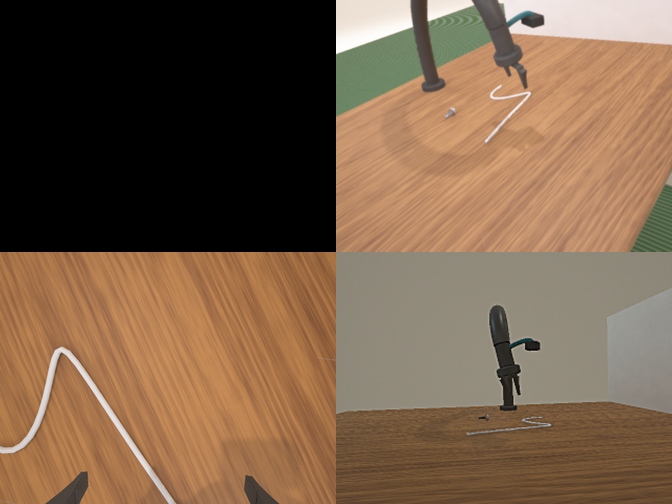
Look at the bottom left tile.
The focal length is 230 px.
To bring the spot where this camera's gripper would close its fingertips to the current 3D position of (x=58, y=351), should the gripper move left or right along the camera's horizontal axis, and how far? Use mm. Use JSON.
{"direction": "left", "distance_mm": 117}

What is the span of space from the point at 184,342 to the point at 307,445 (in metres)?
0.168

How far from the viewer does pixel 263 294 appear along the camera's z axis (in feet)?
0.805

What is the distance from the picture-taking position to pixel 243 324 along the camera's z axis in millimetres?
246

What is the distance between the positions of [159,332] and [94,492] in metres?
0.186

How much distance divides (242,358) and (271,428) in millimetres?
80

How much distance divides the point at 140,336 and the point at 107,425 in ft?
0.337

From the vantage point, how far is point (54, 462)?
25.2 cm

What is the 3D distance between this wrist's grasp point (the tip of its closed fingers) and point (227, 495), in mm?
141

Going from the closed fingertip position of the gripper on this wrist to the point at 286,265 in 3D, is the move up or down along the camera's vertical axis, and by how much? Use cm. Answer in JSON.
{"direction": "up", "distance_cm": 18.0}

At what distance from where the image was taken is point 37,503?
253 millimetres

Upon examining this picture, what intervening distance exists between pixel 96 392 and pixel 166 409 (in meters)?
0.076

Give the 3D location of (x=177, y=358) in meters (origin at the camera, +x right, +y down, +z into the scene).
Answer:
(0.010, -0.020, 0.248)

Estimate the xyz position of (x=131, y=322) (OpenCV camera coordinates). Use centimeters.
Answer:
(-4.0, -6.1, 25.1)

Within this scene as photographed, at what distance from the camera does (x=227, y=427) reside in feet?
0.804

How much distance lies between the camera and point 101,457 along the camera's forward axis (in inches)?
9.86

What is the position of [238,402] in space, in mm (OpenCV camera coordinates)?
(75, 26, 245)

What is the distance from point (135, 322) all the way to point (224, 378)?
11.3cm

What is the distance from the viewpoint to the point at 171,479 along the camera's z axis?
247 millimetres

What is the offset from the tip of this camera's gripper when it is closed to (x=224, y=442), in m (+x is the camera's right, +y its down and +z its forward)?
(0.061, 0.008, 0.109)

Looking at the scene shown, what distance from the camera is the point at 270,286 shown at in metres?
0.245

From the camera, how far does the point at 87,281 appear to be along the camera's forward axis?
0.254 meters
